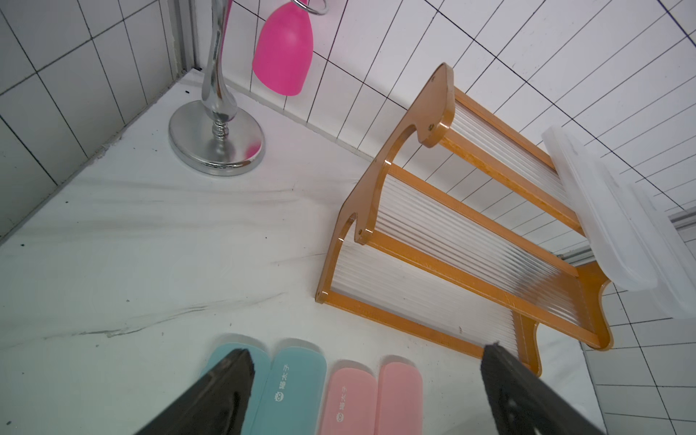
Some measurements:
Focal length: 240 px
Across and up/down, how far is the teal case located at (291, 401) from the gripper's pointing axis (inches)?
3.3 inches to the left; 9.7 inches down.
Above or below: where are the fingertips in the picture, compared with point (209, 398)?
Above.
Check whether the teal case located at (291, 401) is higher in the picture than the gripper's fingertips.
No.
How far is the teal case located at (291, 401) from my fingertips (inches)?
Approx. 11.2 inches.
